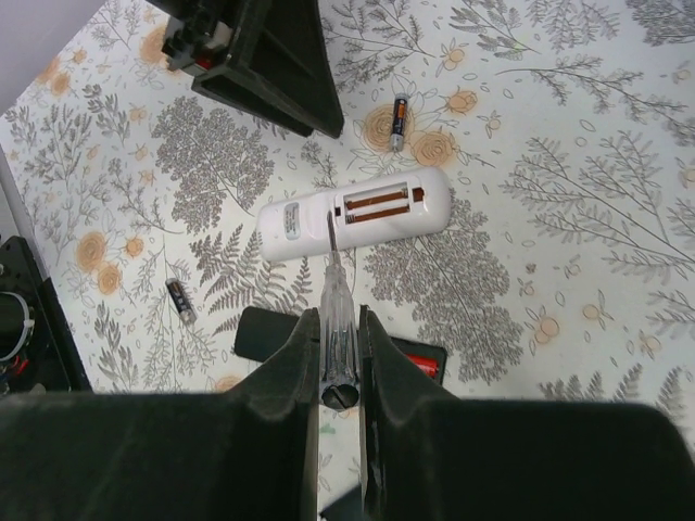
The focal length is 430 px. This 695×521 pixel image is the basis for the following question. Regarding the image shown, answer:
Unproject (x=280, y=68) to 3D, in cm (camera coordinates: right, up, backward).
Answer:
(-3.6, 10.4, -22.5)

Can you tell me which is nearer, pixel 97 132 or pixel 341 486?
pixel 341 486

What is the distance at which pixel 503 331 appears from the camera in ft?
0.855

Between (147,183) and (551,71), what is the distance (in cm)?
34.7

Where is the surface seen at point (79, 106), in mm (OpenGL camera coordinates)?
(-291, 172, -458)

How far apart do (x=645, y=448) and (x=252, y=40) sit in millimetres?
217

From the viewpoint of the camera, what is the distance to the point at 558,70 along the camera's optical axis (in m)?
0.280

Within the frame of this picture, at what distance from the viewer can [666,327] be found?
23.1 cm

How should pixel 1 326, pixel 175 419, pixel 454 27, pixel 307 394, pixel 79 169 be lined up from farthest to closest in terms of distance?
1. pixel 79 169
2. pixel 1 326
3. pixel 454 27
4. pixel 307 394
5. pixel 175 419

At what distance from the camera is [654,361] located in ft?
0.755

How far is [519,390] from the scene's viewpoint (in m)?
0.251

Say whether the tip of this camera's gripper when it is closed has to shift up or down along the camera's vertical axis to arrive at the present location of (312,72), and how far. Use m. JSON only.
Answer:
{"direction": "up", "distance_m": 0.128}

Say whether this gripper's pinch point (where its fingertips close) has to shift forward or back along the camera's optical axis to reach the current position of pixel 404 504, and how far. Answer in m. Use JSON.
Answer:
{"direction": "back", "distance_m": 0.092}

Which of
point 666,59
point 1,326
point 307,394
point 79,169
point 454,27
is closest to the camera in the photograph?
point 307,394

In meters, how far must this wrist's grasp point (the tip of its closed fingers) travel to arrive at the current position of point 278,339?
0.160

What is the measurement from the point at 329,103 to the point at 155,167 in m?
0.222

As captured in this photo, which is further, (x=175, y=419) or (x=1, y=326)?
(x=1, y=326)

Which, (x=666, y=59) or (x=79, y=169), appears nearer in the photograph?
(x=666, y=59)

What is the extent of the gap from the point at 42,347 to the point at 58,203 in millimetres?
149

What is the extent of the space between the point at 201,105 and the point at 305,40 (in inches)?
7.73

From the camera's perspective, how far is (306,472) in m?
0.073

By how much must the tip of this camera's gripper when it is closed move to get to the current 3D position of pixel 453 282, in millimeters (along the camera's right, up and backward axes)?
(70, 8, -128)

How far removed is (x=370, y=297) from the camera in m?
0.295

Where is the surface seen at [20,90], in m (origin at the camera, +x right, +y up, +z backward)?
(-0.404, 0.215, -0.520)

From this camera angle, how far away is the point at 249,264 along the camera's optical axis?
337 mm

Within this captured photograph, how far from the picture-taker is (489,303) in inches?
10.51
